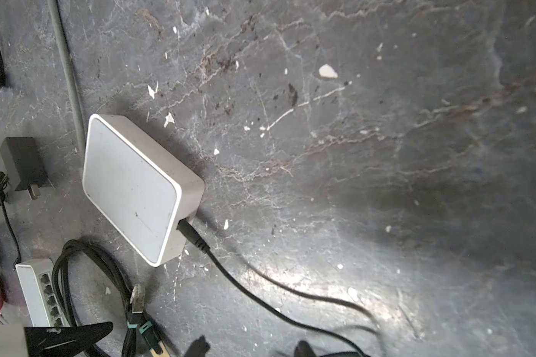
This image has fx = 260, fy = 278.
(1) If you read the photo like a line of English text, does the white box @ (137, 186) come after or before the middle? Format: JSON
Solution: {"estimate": "before"}
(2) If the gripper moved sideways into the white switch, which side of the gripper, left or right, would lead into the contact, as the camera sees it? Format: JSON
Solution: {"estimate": "left"}
